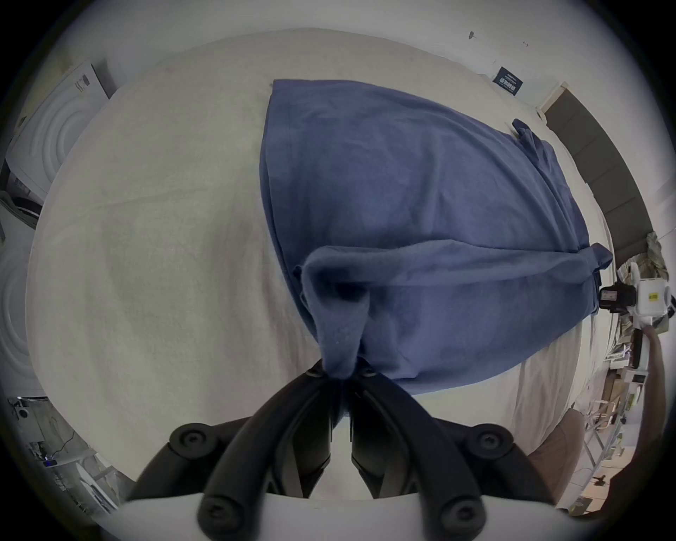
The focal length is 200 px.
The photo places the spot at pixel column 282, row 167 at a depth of 0.142 m.
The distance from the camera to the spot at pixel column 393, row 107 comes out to 0.181 m.
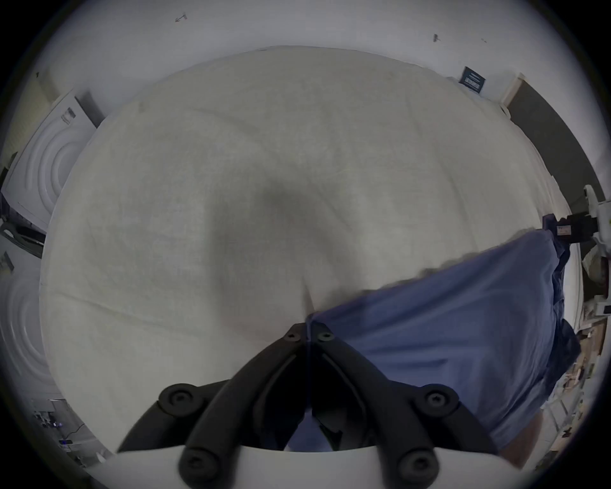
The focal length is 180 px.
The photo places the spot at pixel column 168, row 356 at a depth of 0.101 m.
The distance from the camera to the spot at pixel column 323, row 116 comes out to 0.178 m.
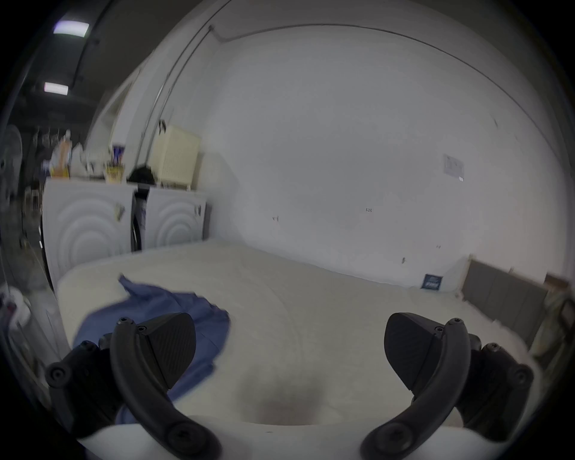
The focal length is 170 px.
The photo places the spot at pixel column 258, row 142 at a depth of 1.327 m.
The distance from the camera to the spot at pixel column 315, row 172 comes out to 1.180 m.
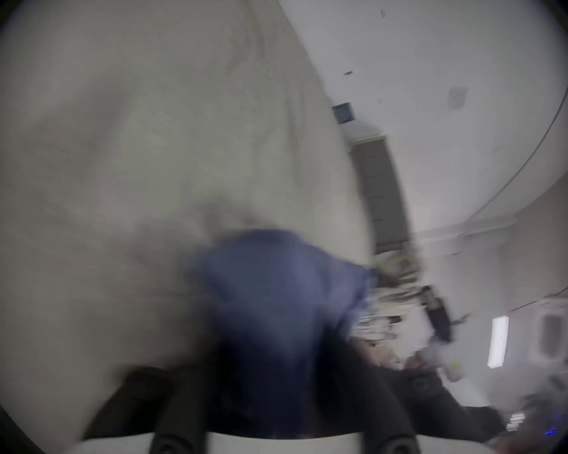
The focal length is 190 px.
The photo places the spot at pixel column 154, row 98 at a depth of 0.072 m.
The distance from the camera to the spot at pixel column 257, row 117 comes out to 0.169 m.
